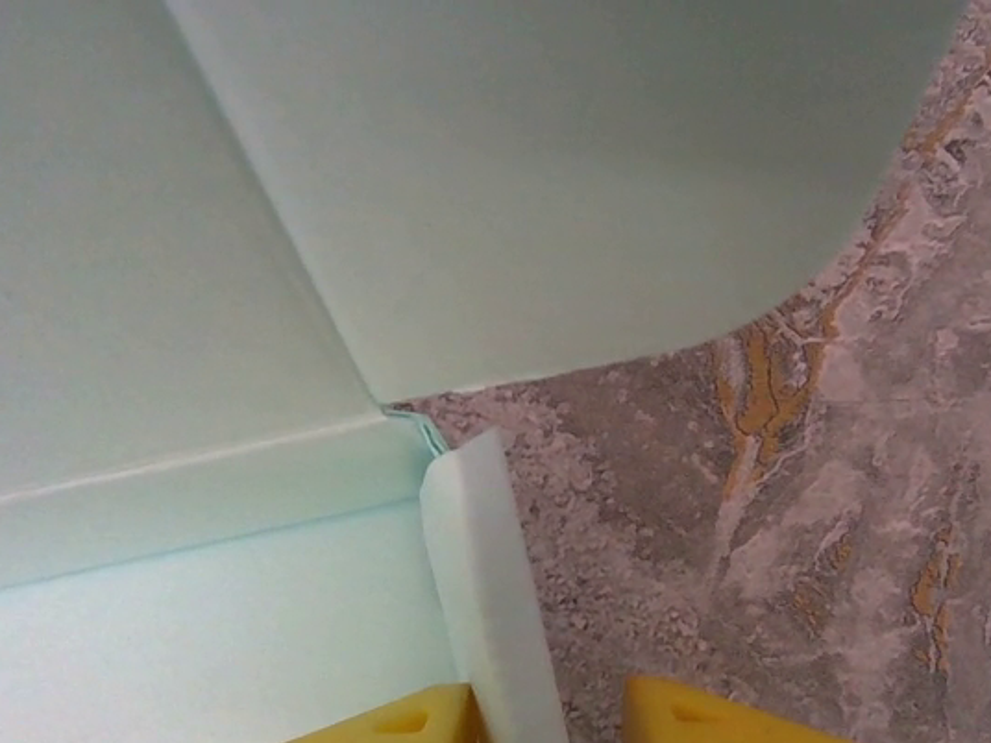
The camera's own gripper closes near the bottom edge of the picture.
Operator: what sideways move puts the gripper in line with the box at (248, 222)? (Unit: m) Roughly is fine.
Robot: Estimate: 0.04m left.
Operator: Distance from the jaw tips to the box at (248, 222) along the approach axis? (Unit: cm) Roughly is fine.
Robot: The box at (248, 222) is 4cm ahead.
